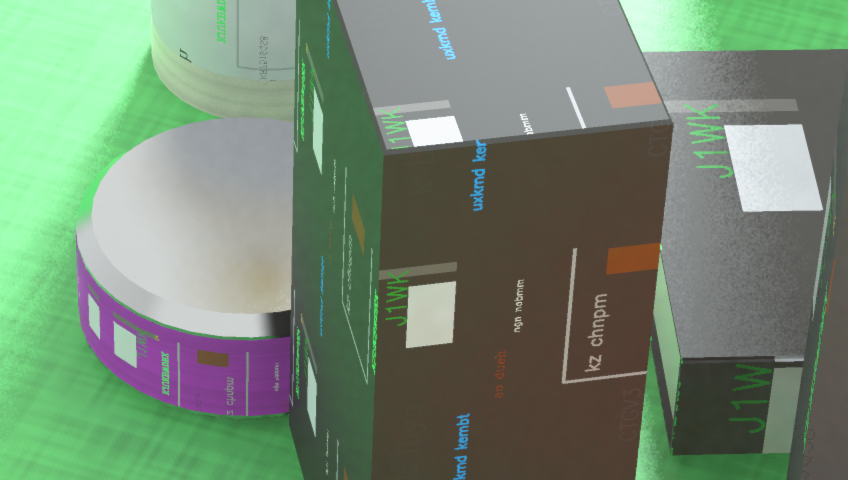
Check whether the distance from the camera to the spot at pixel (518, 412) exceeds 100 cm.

nope

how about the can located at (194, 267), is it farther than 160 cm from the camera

nope

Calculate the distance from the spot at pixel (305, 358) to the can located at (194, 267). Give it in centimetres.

4.7

